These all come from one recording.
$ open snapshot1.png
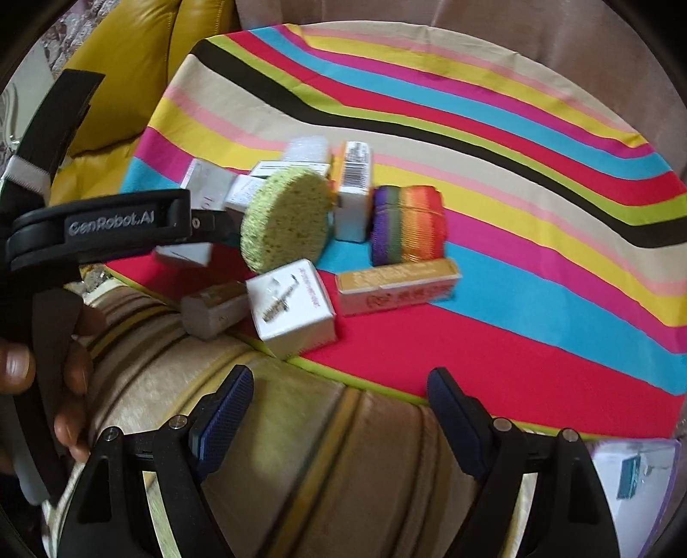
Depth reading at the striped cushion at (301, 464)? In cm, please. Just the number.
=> 9
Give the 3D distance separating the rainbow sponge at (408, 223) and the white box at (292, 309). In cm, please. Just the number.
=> 10
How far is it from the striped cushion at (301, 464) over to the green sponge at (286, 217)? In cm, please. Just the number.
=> 13
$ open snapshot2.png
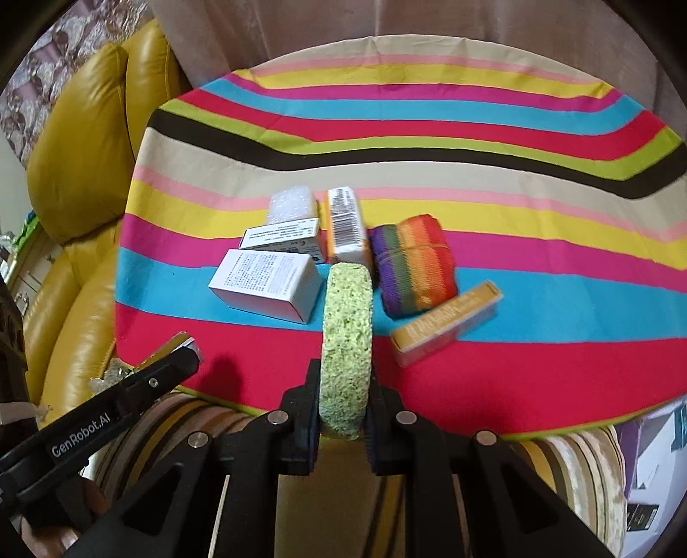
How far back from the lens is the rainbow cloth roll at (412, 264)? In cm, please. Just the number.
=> 17
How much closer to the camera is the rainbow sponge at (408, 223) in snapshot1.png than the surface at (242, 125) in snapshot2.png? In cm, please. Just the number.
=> 15
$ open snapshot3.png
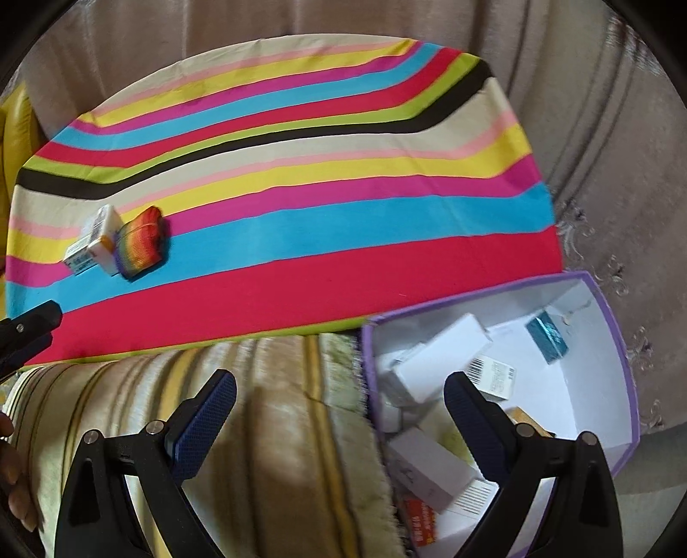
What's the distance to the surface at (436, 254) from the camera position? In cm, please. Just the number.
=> 23
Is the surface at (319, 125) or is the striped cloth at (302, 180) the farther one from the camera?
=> surface at (319, 125)
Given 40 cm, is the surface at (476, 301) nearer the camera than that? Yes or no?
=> yes
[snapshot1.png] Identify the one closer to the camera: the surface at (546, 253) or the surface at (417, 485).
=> surface at (417, 485)
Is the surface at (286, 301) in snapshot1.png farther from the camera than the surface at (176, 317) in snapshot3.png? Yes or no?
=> no
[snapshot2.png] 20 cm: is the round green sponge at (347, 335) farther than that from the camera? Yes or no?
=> no
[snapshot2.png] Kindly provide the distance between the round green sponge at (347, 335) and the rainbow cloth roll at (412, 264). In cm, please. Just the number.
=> 10
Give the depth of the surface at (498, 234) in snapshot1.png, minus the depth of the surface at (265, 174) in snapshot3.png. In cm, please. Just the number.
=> -8
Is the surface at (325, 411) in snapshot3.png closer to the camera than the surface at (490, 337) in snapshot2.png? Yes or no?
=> yes
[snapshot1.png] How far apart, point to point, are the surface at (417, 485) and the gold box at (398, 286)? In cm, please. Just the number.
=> 11
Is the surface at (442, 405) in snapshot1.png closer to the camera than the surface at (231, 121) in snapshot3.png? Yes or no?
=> yes
